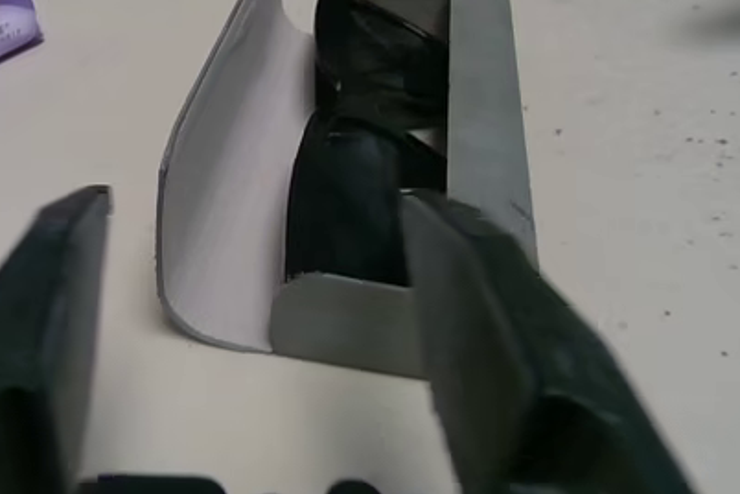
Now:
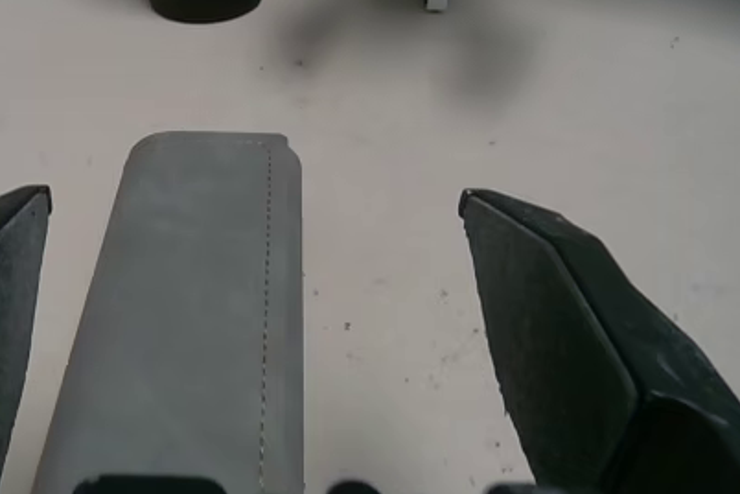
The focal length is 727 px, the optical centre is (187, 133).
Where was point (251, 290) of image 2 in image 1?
[477, 76]
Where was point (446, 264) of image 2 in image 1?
[656, 91]
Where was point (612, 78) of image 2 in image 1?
out of view
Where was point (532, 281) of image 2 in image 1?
on the gripper
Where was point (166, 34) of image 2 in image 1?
out of view
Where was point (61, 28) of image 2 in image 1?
out of view
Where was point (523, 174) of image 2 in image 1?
[737, 27]
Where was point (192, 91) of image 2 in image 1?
out of view
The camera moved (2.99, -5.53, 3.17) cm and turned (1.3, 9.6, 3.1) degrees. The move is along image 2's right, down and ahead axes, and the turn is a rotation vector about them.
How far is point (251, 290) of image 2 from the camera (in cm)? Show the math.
Match in image 1: (477, 76)
Lens distortion: small
Corrected for the turn = (477, 76) rotated by (-1.3, -9.6, -3.1) degrees = (340, 83)
Disparity in y = 83 - 290 = -207 px
Pixels from centre = 83 - 133 = -50 px
Depth = (focal length · move down - pixels from centre · move ahead) / disparity = (727 · (-5.53) - (-50) · 3.17) / (-207) = (-4020.31 - (-158.5)) / (-207) = -3861.81 / (-207) = 18.7 cm
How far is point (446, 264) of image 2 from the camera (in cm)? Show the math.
Match in image 1: (656, 91)
Lens distortion: small
Corrected for the turn = (656, 91) rotated by (-1.3, -9.6, -3.1) degrees = (496, 90)
Disparity in y = 90 - 264 = -174 px
Pixels from centre = 90 - 133 = -43 px
Depth = (focal length · move down - pixels from centre · move ahead) / disparity = (727 · (-5.53) - (-43) · 3.17) / (-174) = (-4020.31 - (-136.31)) / (-174) = -3884 / (-174) = 22.3 cm
